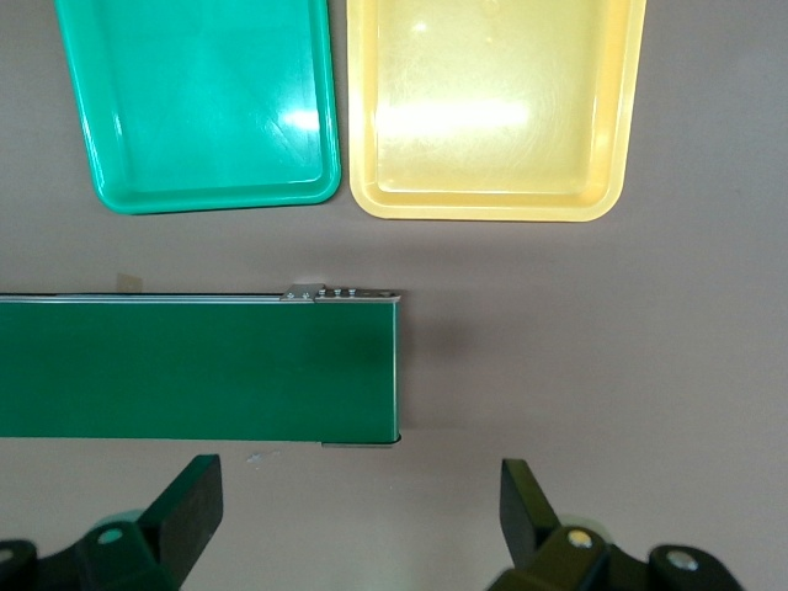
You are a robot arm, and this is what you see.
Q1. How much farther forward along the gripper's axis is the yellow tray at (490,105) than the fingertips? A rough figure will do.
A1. 33 cm

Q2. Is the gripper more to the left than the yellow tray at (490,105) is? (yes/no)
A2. yes

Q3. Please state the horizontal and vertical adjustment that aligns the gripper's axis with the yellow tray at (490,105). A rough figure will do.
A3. 11 cm to the right / 21 cm up

